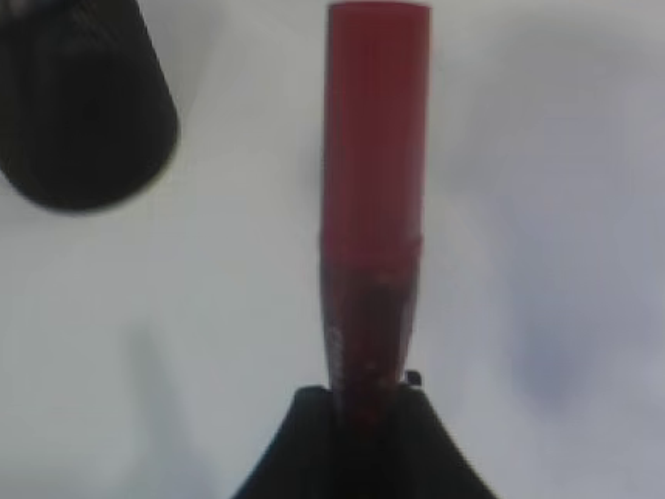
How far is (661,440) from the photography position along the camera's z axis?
0.911 ft

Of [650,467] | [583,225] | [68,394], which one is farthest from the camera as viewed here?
[583,225]

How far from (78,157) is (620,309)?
22.2 cm

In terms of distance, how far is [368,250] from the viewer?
0.094 meters

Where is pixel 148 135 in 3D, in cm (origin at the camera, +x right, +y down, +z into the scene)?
(-7.6, -4.7, 31.5)

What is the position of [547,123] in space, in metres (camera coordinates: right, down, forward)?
(0.099, -0.058, 0.349)

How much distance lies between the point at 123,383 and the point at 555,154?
209 mm

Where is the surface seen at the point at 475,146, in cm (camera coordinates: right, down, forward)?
(6.5, -4.7, 34.5)

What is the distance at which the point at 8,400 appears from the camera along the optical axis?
0.975ft

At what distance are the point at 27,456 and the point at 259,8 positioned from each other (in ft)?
0.781

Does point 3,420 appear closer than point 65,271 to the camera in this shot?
Yes

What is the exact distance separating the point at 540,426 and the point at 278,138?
6.69 inches

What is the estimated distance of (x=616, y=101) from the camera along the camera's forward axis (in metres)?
0.353

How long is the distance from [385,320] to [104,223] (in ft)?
0.850

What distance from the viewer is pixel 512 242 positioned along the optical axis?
32.0cm

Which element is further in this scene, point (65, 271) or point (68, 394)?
point (65, 271)

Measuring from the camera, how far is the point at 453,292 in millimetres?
311

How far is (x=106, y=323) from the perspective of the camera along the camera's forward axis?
311 mm

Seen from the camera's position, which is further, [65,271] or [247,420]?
[65,271]

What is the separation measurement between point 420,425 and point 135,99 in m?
0.228

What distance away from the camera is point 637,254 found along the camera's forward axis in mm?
315

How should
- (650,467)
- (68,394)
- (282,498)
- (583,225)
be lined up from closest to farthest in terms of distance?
(282,498) → (650,467) → (68,394) → (583,225)

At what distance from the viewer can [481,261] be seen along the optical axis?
1.039ft
